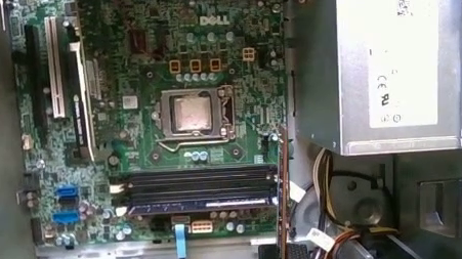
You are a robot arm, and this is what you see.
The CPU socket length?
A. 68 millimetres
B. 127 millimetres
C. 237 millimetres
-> A.
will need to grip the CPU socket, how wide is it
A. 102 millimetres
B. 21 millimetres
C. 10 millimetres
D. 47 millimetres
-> D.
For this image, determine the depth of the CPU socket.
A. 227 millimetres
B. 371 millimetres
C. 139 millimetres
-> B.
